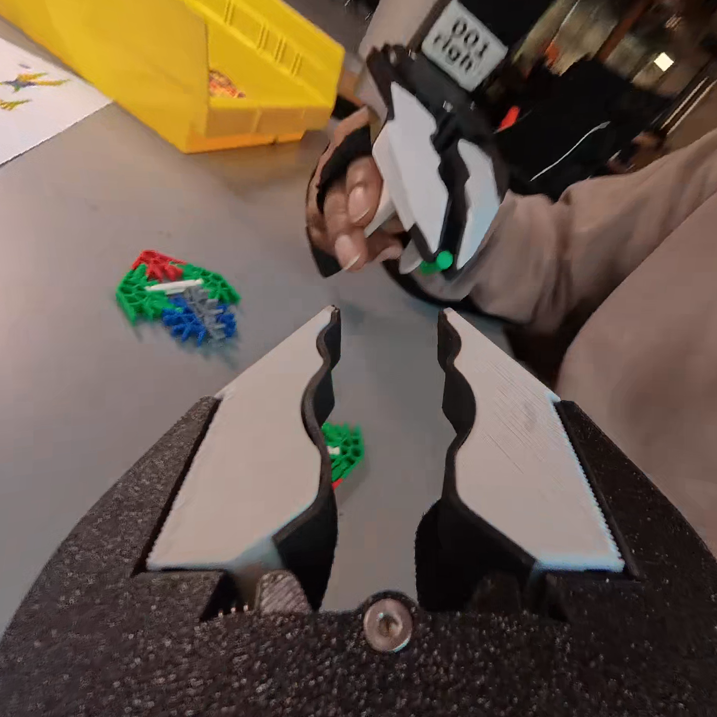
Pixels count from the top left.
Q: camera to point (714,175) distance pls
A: roughly 30.2 centimetres
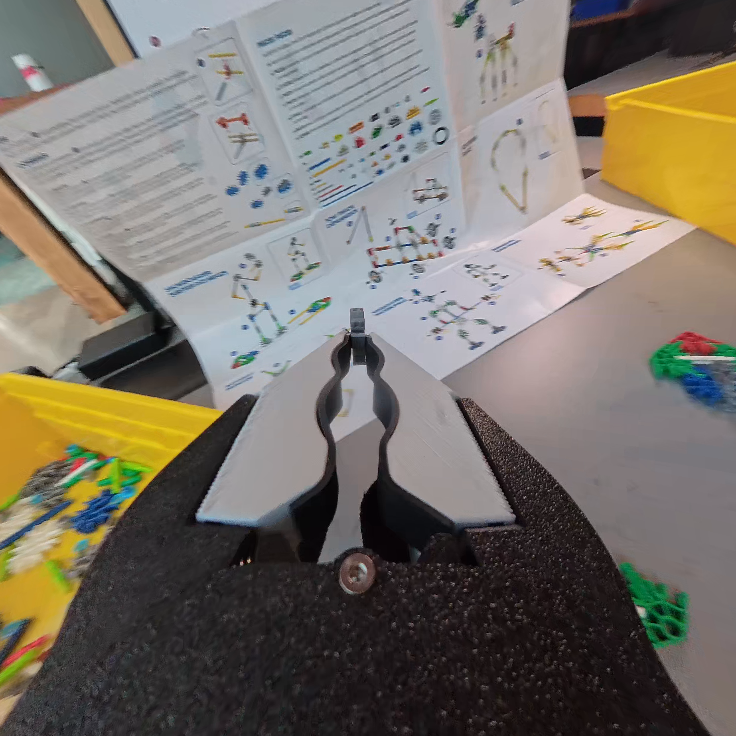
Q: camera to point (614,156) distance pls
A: roughly 45.9 centimetres
